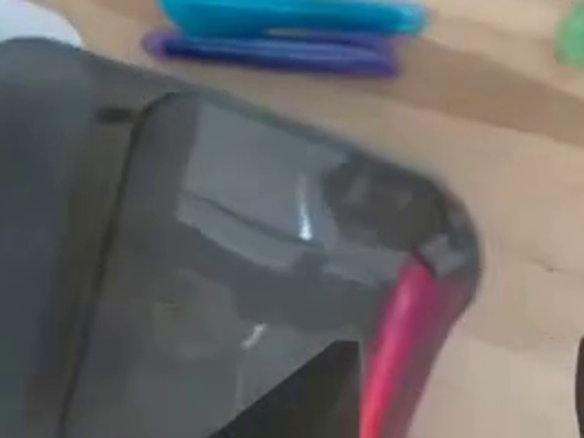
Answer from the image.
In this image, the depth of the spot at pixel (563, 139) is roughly 9 inches.
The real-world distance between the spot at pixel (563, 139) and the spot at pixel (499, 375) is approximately 3 inches.
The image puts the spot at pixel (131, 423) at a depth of 11 inches.
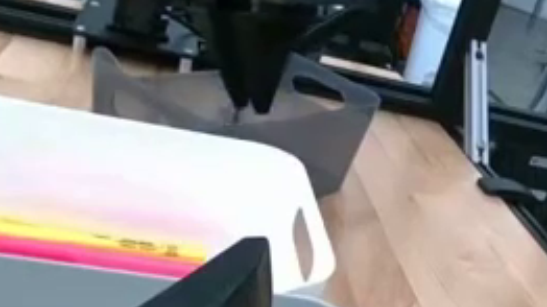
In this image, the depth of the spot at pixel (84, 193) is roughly 16 inches.
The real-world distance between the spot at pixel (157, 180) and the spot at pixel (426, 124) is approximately 18 inches.
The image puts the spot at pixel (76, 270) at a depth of 11 inches.
